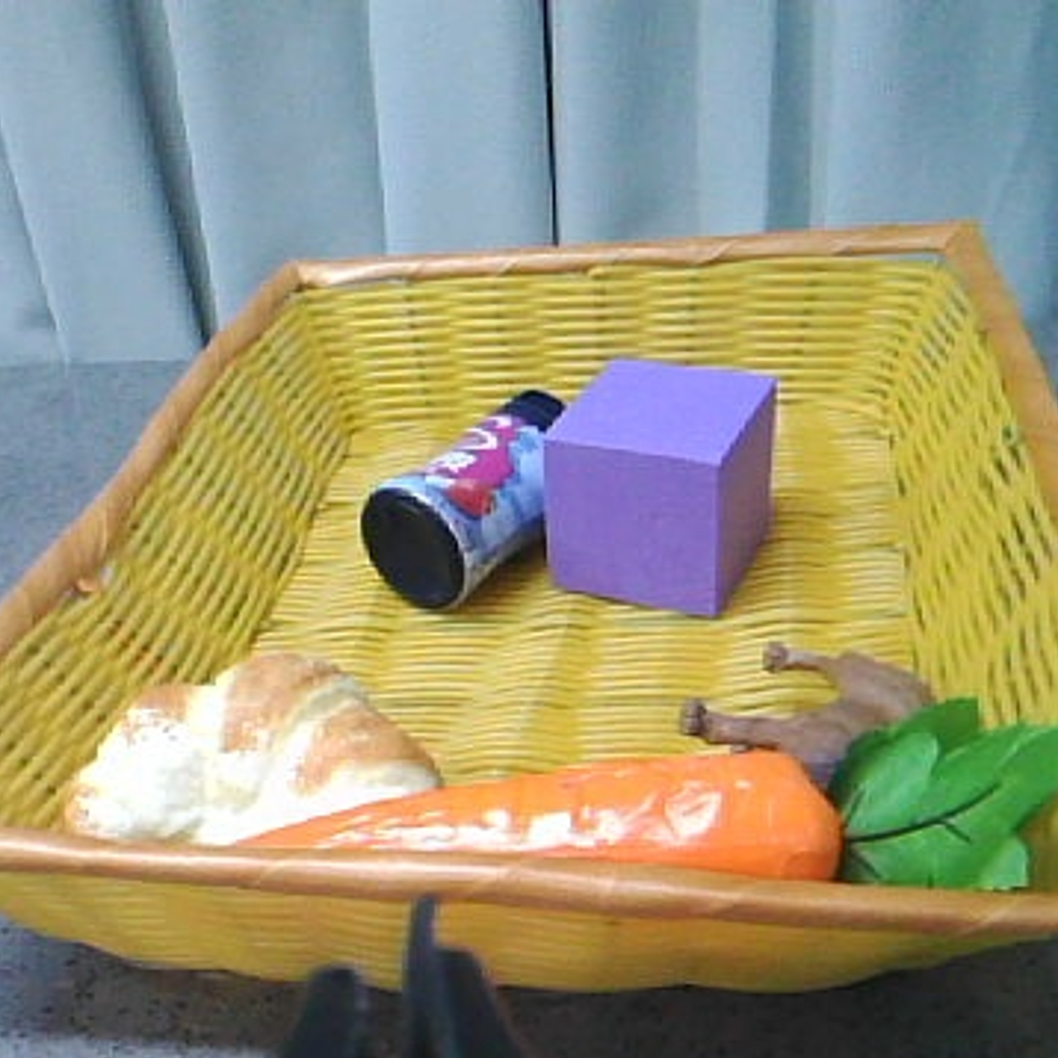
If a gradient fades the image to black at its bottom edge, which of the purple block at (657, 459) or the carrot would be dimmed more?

the carrot

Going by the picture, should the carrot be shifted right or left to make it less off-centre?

left

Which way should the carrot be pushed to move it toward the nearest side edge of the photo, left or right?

right

